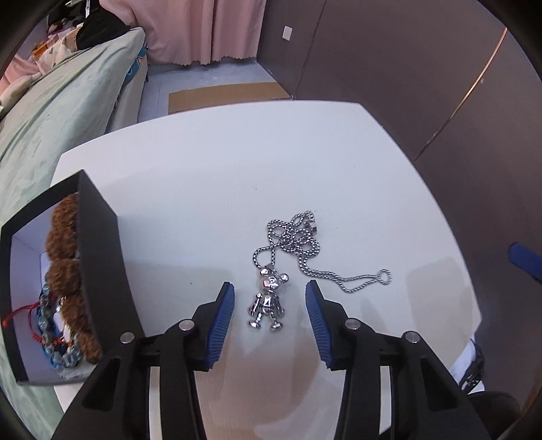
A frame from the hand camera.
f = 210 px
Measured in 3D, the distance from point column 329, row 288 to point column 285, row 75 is 1292 mm.
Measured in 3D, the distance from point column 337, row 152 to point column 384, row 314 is 166 mm.
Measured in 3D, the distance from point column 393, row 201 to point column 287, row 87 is 1181 mm.
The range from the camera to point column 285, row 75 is 986 mm.
